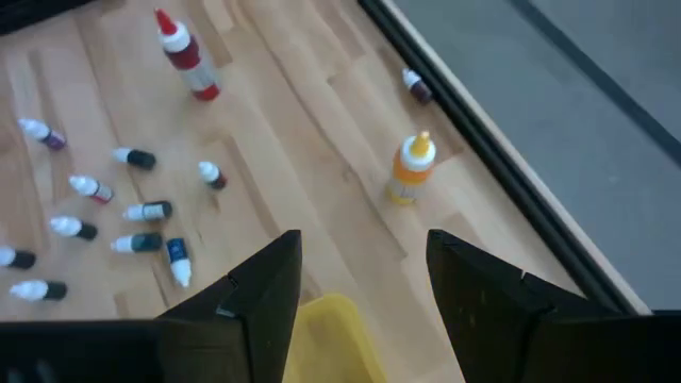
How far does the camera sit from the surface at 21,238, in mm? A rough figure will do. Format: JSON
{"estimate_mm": 367}
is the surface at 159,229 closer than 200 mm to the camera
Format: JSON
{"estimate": false}
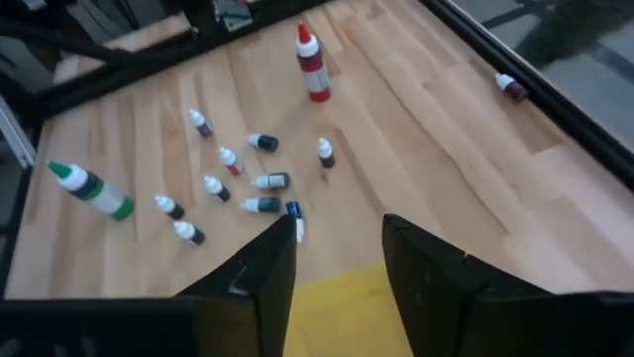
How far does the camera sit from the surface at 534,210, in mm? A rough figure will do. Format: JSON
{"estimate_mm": 332}
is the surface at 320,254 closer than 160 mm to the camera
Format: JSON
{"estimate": false}
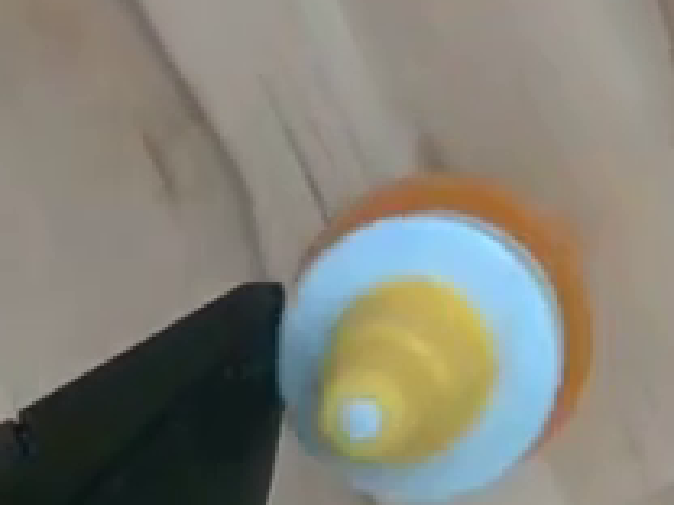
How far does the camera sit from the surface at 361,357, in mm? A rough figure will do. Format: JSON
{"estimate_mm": 89}
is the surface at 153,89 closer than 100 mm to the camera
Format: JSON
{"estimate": false}
